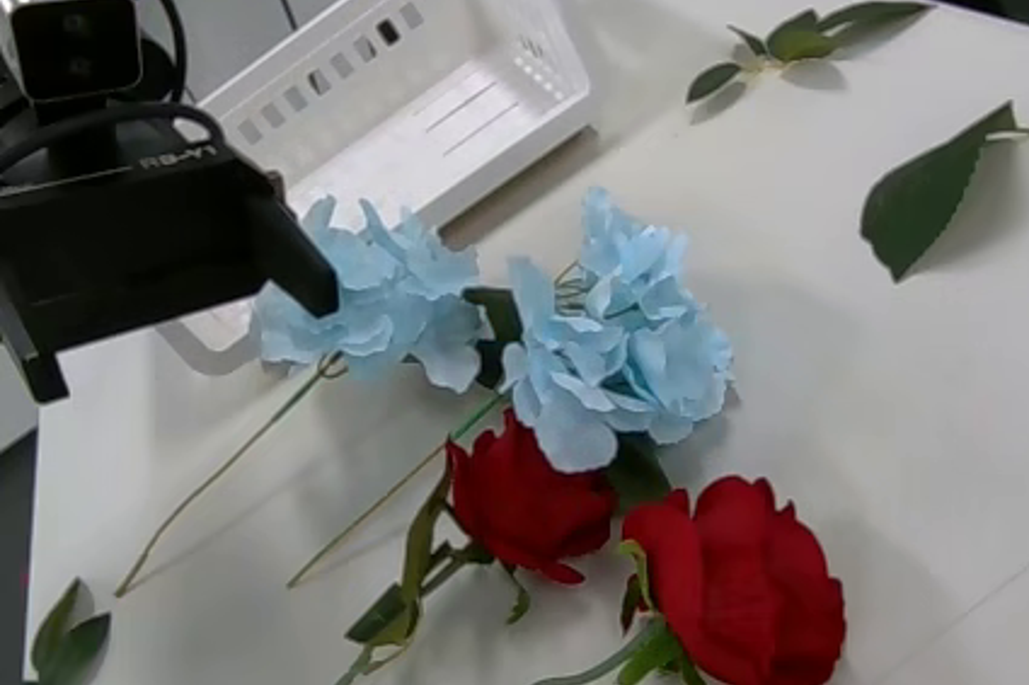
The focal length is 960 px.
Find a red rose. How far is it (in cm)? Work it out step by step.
Pixel: (749, 594)
Opposite edges: (675, 636), (816, 542)
Span in the image = sqrt((816 - 675)^2 + (636 - 542)^2) = 169 px
True span ≈ 6.0 cm
Distance from the camera = focal length * true span / span in the image = 960 * 6.0 / 169 = 34.1 cm
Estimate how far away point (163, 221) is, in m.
0.372
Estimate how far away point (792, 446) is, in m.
0.430
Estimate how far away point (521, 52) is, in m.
0.778
